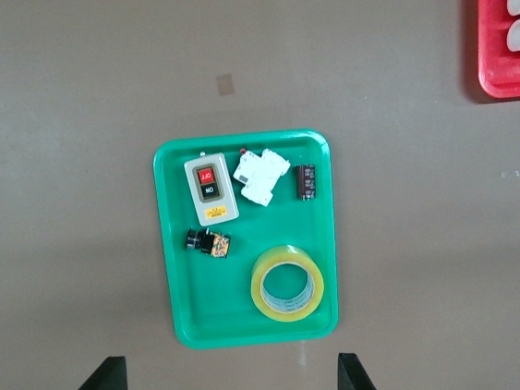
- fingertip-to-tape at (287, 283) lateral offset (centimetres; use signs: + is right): +6.0
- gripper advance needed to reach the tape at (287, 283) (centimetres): 42.5
